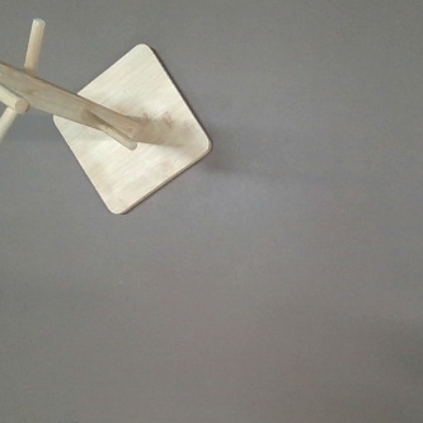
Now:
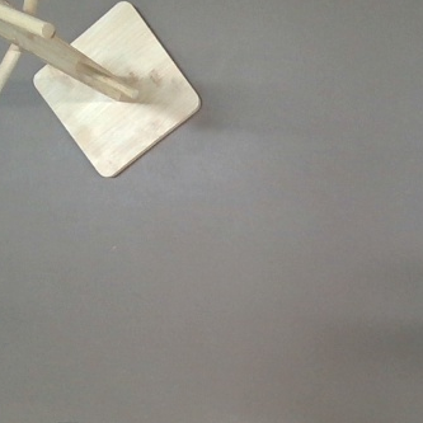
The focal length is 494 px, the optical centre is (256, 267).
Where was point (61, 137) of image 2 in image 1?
[76, 172]
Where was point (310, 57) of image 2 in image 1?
[323, 105]
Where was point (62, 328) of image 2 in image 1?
[66, 357]
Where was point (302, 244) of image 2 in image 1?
[305, 293]
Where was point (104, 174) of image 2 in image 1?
[114, 211]
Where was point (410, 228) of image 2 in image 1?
[418, 284]
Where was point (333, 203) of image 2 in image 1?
[339, 254]
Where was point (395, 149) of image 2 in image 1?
[407, 202]
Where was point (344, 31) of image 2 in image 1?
[360, 80]
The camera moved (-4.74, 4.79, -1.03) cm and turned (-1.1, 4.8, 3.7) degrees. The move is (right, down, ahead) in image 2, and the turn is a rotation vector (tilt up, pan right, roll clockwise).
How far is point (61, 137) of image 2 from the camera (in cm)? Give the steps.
Same point in image 1: (76, 172)
Lens distortion: small
With the camera's turn undone = (76, 172) rotated by (1.1, -4.8, -3.7) degrees = (20, 172)
Parallax in x = 20 - 61 = -41 px
Pixels from centre = 20 - 256 = -236 px
Depth = (focal length · move right - pixels from centre · move ahead) / parallax = (494 · (-4.74) - (-236) · (-1.03)) / (-41) = (-2341.56 - 243.08) / (-41) = -2584.64 / (-41) = 63.0 cm
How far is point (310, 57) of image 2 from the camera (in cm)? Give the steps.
Same point in image 1: (323, 105)
Lens distortion: small
With the camera's turn undone = (323, 105) rotated by (1.1, -4.8, -3.7) degrees = (271, 93)
Parallax in x = 271 - 310 = -39 px
Pixels from centre = 271 - 256 = 15 px
Depth = (focal length · move right - pixels from centre · move ahead) / parallax = (494 · (-4.74) - 15 · (-1.03)) / (-39) = (-2341.56 - (-15.45)) / (-39) = -2326.11 / (-39) = 59.6 cm
